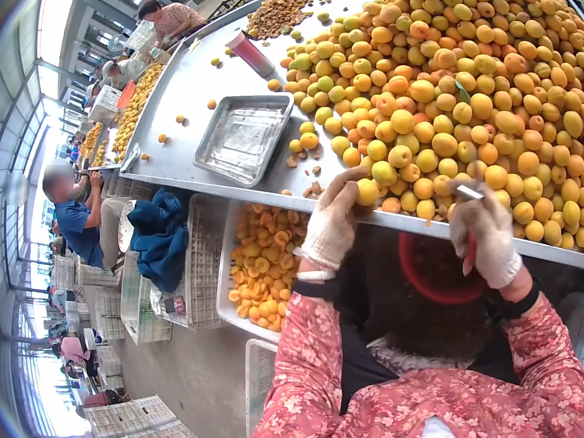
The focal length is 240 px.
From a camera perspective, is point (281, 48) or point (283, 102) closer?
point (283, 102)

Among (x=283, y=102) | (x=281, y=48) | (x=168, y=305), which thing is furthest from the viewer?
(x=168, y=305)

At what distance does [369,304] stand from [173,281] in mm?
710

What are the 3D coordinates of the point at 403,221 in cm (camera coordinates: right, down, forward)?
(18.4, 0.4, 37.4)

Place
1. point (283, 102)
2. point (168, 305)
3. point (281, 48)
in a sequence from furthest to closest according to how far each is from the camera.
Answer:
point (168, 305)
point (281, 48)
point (283, 102)

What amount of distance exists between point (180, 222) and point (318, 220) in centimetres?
65.9

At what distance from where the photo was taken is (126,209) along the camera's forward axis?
1.229m

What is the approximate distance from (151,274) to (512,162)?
1087 millimetres

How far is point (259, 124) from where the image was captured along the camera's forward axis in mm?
646

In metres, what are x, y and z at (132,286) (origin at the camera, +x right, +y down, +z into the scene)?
(-1.131, 0.447, 1.374)

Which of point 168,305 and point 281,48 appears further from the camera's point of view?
point 168,305

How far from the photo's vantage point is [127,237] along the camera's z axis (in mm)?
1244

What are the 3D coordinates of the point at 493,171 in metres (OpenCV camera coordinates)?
(0.317, -0.080, 0.282)

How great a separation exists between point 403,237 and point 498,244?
1.157 feet

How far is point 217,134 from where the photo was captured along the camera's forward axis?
2.478 feet

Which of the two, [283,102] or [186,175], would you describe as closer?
[283,102]

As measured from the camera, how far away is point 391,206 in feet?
1.347

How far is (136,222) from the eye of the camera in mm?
793

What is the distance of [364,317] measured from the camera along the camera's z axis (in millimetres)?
748

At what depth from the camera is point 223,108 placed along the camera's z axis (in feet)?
2.390

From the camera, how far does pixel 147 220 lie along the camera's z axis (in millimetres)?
784

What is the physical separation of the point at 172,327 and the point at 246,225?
1.013 metres

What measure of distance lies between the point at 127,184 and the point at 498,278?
2.296 m
